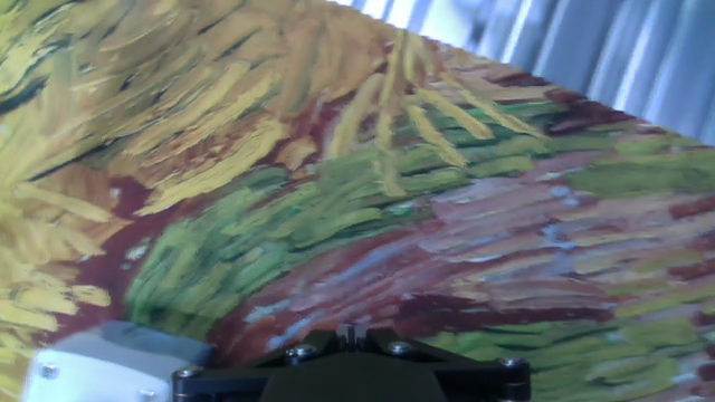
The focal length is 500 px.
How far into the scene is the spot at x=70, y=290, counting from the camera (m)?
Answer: The depth is 0.321 metres.
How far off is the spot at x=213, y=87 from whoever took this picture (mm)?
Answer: 324 millimetres or so.
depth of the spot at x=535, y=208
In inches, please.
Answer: About 12.8 inches from the camera.
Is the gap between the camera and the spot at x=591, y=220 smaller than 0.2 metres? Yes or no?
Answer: No
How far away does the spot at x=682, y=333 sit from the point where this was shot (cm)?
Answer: It's about 32.2 centimetres away.
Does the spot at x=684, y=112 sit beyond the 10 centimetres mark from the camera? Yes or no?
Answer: Yes
